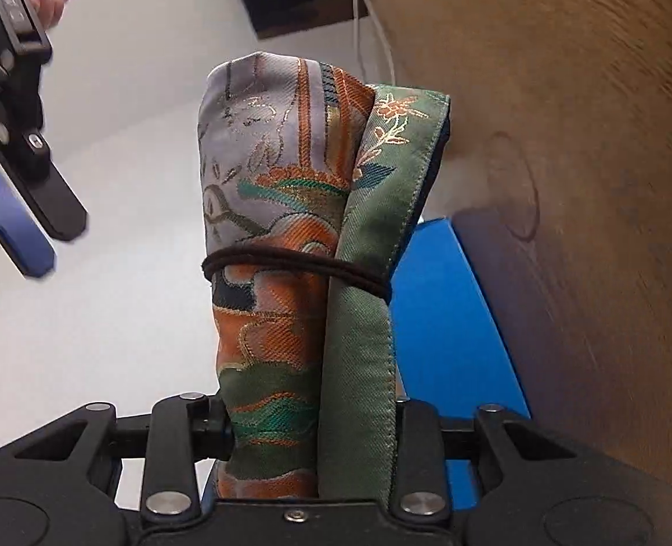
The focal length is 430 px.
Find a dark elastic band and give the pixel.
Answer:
(297, 262)

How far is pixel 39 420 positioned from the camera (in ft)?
2.877

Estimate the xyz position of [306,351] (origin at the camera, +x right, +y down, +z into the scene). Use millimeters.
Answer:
(-6, 17, 94)

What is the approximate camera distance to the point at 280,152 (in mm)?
101

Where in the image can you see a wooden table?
(576, 181)

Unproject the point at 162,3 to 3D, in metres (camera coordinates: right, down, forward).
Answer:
(-0.495, -0.809, 1.037)

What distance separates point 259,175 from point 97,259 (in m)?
1.176

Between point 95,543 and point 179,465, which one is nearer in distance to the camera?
point 95,543

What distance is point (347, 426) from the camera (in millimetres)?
85

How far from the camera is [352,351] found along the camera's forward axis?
0.089 m

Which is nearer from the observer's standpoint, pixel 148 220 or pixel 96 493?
pixel 96 493

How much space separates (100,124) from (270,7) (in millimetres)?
712

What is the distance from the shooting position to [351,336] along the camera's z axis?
90mm

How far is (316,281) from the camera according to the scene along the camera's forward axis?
0.096 m

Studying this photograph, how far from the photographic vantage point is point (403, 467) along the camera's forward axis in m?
0.073

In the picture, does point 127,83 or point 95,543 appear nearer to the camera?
point 95,543

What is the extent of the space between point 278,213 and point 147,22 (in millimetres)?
1341

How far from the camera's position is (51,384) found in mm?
922

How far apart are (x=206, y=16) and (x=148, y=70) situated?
26.1 cm

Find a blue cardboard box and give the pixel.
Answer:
(448, 314)
